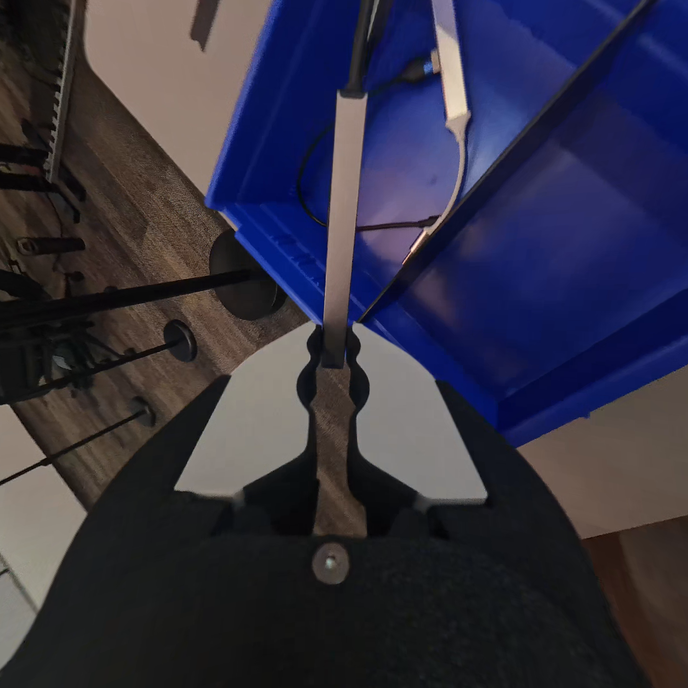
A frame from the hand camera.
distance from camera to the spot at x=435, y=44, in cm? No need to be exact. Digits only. 22
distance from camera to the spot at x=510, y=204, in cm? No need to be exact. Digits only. 23
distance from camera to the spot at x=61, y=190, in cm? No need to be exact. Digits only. 178
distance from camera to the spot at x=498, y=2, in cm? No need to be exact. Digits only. 20
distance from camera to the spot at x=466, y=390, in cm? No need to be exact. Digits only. 26
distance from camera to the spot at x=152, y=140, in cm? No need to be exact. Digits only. 135
